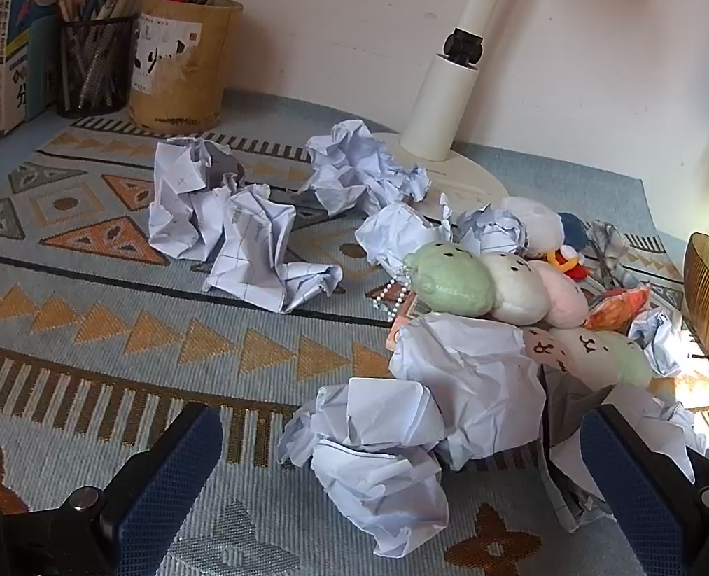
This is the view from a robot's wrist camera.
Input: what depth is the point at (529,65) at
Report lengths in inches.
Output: The point at (529,65) sits about 16.0 inches away.
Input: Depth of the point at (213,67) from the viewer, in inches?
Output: 12.6 inches from the camera.
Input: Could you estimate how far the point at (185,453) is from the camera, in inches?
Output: That's 3.4 inches.
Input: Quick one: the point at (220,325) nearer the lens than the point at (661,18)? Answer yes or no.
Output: yes
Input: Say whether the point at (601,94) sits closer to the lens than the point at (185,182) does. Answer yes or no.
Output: no
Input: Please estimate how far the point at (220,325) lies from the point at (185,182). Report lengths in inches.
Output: Approximately 3.1 inches.
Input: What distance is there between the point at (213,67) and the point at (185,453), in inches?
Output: The distance is about 13.2 inches.
